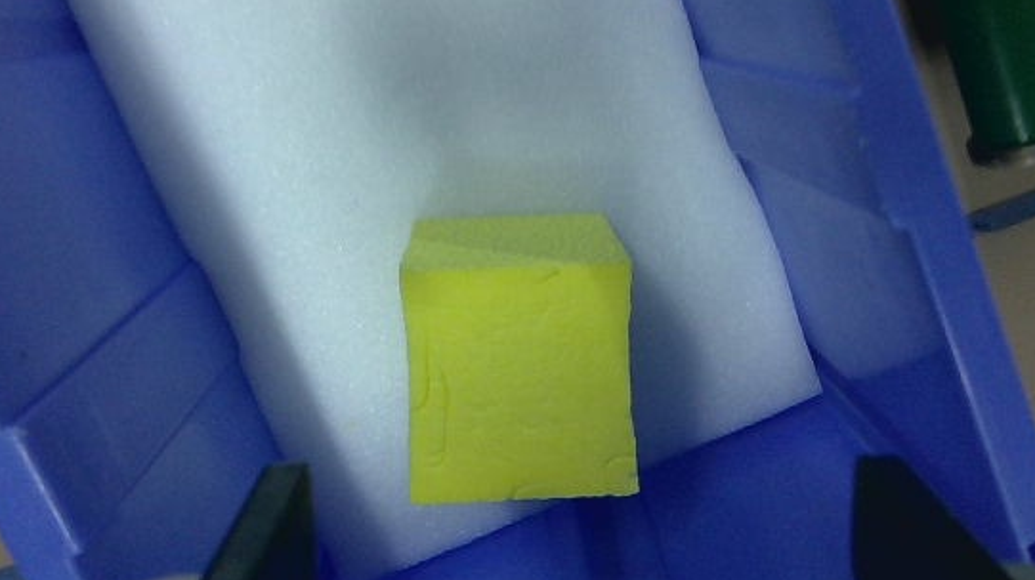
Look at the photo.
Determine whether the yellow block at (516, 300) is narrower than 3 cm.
Nope.
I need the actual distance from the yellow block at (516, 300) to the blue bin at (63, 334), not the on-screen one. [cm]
My estimate is 10.6 cm.
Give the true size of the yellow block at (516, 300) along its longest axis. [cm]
I'd guess 7.8 cm.
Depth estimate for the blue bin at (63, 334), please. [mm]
Estimated at 204 mm.
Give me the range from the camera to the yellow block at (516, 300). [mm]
The depth is 220 mm.
